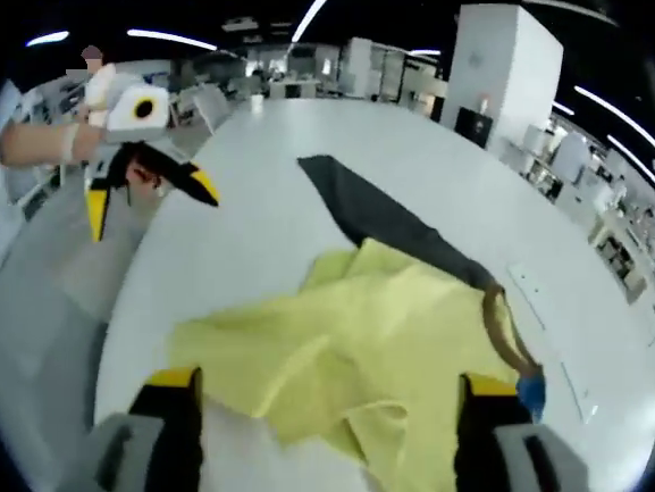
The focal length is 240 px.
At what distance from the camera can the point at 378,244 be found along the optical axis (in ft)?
0.986

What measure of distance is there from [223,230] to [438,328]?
0.313 metres

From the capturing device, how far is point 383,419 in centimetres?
14.9

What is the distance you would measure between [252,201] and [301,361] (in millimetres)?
291

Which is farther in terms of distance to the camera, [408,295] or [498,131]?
[498,131]

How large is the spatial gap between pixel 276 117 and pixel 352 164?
630 mm

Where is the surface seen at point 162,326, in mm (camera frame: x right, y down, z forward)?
(-185, 87, 210)

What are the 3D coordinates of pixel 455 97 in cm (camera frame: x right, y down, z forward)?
(156.7, -186.8, 222.1)

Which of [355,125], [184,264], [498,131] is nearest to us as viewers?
[184,264]

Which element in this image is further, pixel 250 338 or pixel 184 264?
pixel 184 264

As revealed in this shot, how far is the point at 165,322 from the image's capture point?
0.705 feet

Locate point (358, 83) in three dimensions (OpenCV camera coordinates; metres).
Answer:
(0.689, -3.706, 4.493)

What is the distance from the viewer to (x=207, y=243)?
1.020ft

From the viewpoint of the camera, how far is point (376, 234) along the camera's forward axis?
1.106ft

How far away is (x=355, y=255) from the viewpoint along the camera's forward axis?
28.8 centimetres

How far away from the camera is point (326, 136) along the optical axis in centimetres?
69.1

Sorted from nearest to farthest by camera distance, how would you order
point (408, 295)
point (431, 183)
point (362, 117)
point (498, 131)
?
point (408, 295) < point (431, 183) < point (362, 117) < point (498, 131)

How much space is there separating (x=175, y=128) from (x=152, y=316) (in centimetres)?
542.7

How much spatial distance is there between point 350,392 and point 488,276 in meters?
0.250

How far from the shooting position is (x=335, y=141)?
657mm

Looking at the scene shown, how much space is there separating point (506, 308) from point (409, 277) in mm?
152

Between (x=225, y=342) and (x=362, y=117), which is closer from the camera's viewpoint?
(x=225, y=342)

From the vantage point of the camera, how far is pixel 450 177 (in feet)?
1.770
